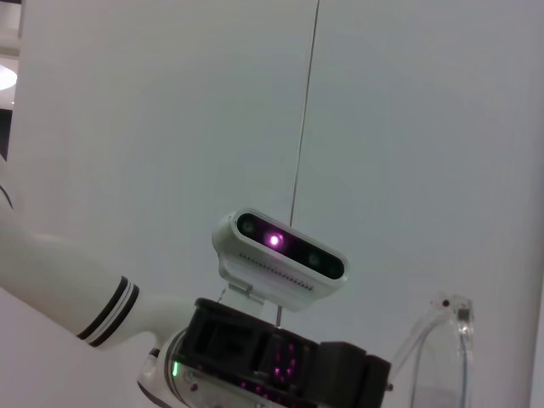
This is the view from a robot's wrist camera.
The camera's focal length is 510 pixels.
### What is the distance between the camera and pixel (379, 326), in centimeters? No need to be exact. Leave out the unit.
64

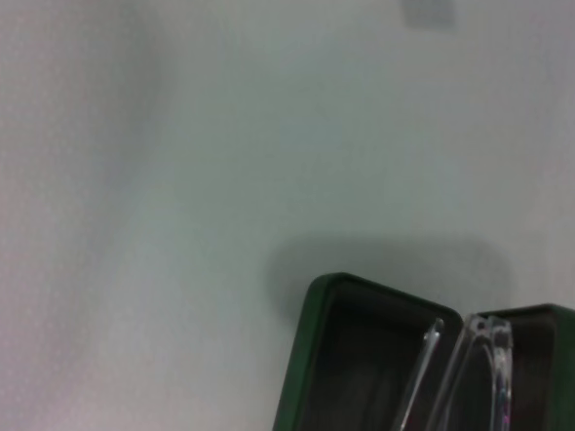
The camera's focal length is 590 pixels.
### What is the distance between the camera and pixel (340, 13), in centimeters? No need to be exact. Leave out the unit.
26

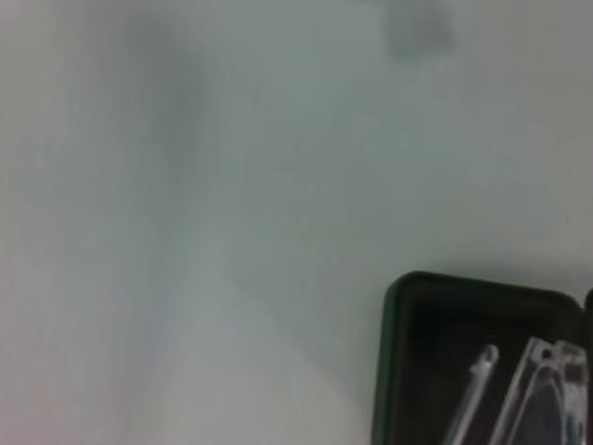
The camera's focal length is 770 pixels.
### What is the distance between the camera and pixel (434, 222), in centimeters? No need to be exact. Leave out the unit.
28

